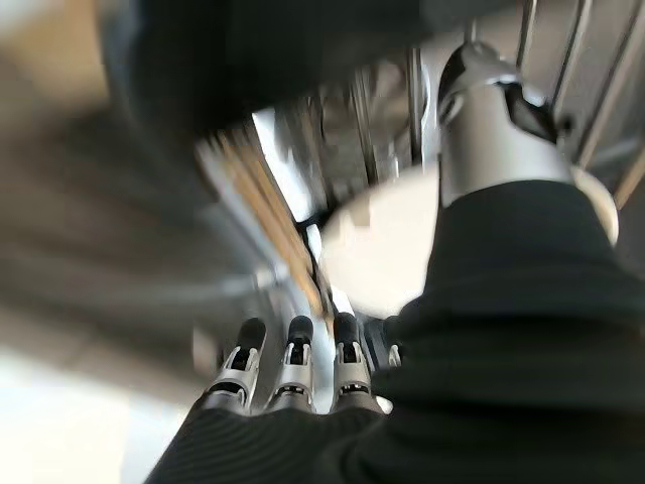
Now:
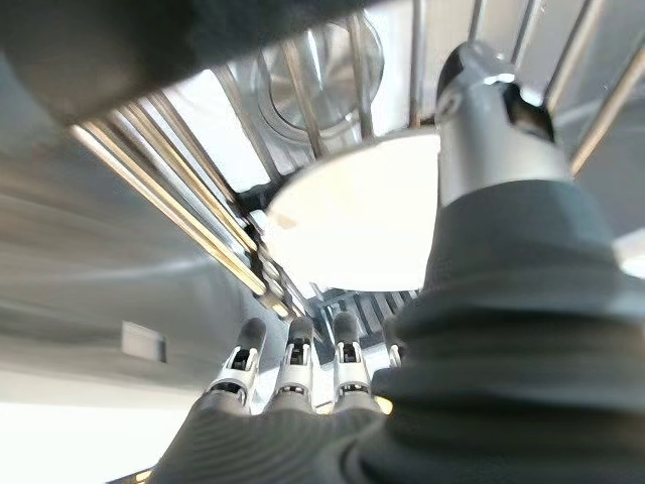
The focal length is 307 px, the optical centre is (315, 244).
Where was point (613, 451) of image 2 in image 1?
on the gripper
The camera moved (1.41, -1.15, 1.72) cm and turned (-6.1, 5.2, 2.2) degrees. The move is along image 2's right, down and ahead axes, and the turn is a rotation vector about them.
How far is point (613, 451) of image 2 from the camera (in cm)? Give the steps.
Same point in image 1: it moves with the camera, so can't triangulate
Depth by eye ≈ 3.8 cm
